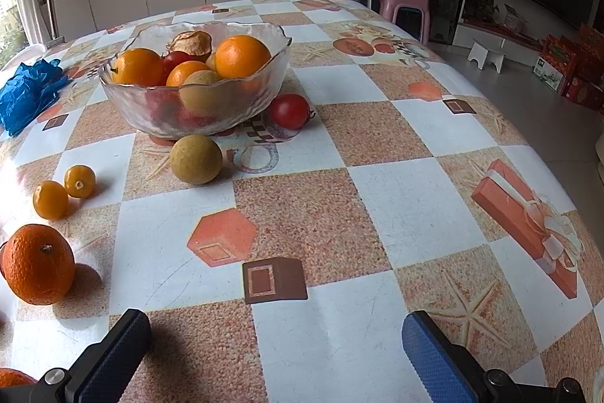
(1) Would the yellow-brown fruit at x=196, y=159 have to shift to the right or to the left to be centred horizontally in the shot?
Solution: Right
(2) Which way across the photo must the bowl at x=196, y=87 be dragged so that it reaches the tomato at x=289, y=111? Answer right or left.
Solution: Right
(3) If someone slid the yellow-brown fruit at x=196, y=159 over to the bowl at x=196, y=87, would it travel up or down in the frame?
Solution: Up
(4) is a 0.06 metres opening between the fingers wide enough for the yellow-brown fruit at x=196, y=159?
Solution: Yes
